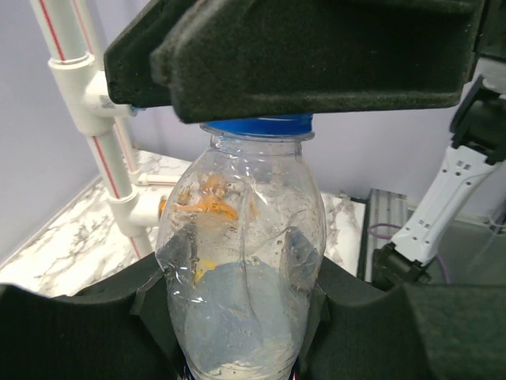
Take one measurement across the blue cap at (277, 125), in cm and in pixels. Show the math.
True span ~ 2.4 cm
Edge pixels: (217, 129), (311, 124)
Span in the image = sqrt((311 - 217)**2 + (129 - 124)**2) = 94 px
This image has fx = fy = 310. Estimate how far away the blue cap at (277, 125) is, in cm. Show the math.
Distance = focal length * true span / span in the image = 310 * 2.4 / 94 = 7.9 cm
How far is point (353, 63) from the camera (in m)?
0.07
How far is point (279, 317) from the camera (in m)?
0.08
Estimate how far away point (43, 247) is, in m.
0.69
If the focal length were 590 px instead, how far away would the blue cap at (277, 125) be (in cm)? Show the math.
Distance = focal length * true span / span in the image = 590 * 2.4 / 94 = 15.1 cm
